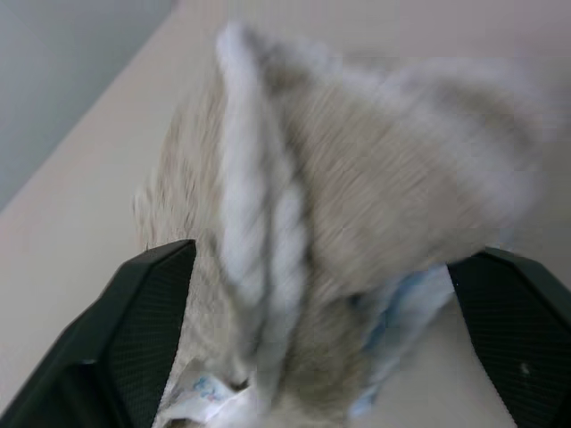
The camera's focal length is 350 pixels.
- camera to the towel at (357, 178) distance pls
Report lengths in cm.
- Roughly 8.0 centimeters.
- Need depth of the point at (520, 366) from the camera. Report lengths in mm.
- The depth is 70 millimeters.
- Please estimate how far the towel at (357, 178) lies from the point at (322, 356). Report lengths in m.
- Estimated: 0.057 meters.
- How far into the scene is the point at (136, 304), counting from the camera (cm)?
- The depth is 6.6 centimeters.
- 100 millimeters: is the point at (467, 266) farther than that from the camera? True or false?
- False
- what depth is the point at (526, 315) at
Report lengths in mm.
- Somewhere near 69 millimeters.
